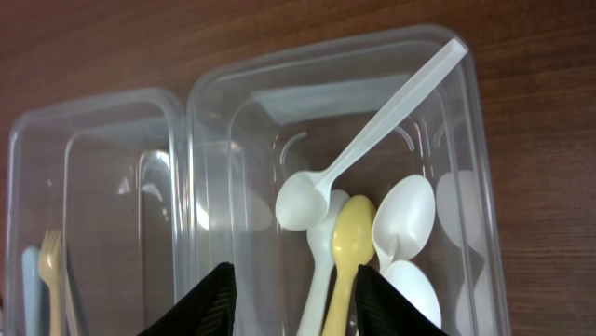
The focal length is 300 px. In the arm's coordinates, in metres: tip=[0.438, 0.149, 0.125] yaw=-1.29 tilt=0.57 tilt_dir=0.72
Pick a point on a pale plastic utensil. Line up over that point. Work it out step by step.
Pale plastic utensil: at (319, 234)
Spot straight below the gripper: (341, 231)
Offset right in the image ≈ -0.016 m
Offset up in the image ≈ -0.004 m
Image right, in the arm's axes = (cos(yaw), sin(yaw)) = (cos(-1.29), sin(-1.29)) = (0.277, -0.961)
Image up, in the arm's axes = (-sin(yaw), cos(yaw)) = (0.961, 0.277)
Move = offset right * image right + offset up * image up = -0.016 * (0.277, -0.961) + (-0.004) * (0.961, 0.277) = (-0.008, 0.014) m
Goal = tip + move = (0.438, 0.149) + (-0.008, 0.014) = (0.430, 0.163) m
Length of the move = sqrt((-0.008)^2 + 0.014^2) = 0.016 m
Lined up before the move (within 0.02 m)? 0.016 < 0.02, so yes
